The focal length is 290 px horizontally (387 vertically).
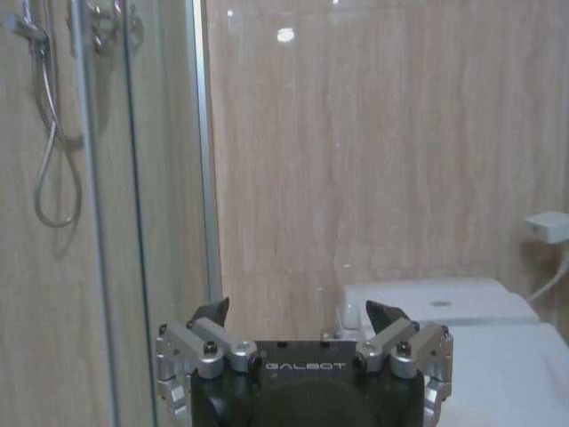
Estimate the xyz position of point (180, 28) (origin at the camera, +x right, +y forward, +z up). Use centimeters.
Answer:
(-31.4, 81.7, 40.5)

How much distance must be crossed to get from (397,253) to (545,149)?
0.47 metres

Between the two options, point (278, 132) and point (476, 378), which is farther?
point (278, 132)

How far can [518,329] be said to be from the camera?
55.0 cm

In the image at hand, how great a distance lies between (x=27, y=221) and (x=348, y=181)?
40.22 inches

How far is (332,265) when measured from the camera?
882 mm

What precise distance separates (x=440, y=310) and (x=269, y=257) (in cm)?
47.9

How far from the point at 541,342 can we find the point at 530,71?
60.0 cm

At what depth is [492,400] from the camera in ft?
1.51

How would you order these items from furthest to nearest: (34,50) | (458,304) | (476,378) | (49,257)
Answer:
(49,257), (34,50), (458,304), (476,378)

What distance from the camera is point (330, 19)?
83.2cm

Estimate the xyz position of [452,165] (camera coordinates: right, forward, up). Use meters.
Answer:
(0.484, 0.839, 0.114)

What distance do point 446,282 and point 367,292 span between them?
217mm

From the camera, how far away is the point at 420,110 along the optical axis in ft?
2.73

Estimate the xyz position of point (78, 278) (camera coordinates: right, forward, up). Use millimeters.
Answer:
(-676, 909, -150)

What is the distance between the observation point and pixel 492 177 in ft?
2.74

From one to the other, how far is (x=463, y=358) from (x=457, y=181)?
457 mm

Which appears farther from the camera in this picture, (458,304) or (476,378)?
(458,304)

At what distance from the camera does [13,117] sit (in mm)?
879

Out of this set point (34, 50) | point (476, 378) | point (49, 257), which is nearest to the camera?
point (476, 378)

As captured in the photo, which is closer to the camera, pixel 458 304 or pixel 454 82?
pixel 458 304

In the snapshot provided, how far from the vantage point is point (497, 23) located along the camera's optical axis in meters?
0.80

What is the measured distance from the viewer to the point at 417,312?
0.63 meters
